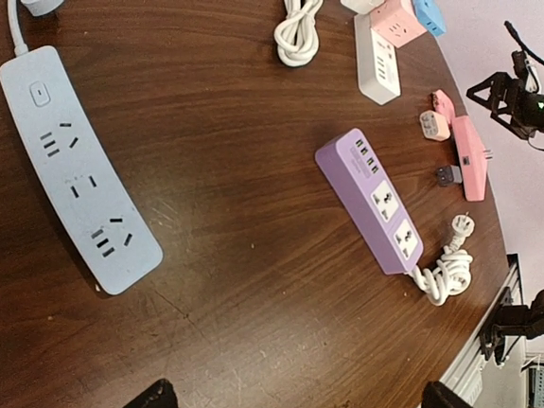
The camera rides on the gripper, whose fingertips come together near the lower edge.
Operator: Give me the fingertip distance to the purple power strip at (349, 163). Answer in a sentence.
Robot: Measured from the fingertips, the purple power strip is 9.3 in away.
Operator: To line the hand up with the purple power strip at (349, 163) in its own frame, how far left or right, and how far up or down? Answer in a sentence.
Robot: The in-plane displacement from the gripper axis to the purple power strip at (349, 163) amounts to 1.8 in right and 1.2 in up.
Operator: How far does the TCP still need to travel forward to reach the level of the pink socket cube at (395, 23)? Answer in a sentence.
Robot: The fingertips would draw level with the pink socket cube at (395, 23) after a forward move of 14.6 in.
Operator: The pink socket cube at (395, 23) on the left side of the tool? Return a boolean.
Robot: false
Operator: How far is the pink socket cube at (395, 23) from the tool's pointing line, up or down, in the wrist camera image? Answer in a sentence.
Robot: Measured in the wrist cam image, the pink socket cube at (395, 23)'s vertical distance from the end effector's aim line is 8.0 in up.
